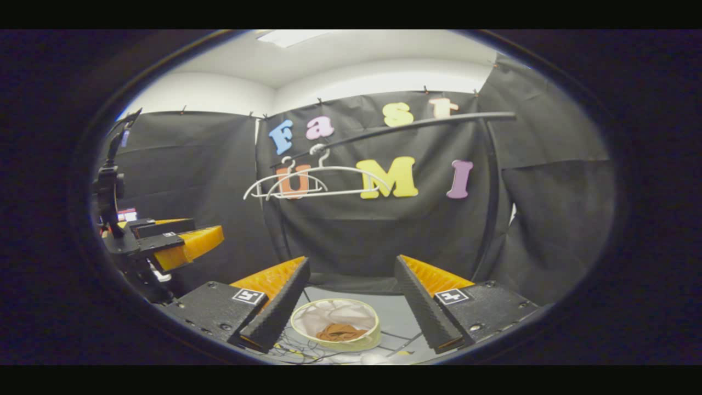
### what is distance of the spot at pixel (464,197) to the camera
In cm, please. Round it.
The estimated depth of the spot at pixel (464,197) from the camera is 79 cm.

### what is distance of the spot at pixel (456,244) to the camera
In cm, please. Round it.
The estimated depth of the spot at pixel (456,244) from the camera is 90 cm.

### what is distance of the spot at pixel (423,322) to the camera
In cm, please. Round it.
The estimated depth of the spot at pixel (423,322) from the camera is 7 cm.

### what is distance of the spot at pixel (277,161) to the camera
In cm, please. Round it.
The estimated depth of the spot at pixel (277,161) from the camera is 103 cm.

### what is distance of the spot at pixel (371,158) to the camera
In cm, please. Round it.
The estimated depth of the spot at pixel (371,158) from the camera is 95 cm.

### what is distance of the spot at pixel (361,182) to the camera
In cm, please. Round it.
The estimated depth of the spot at pixel (361,182) from the camera is 107 cm.

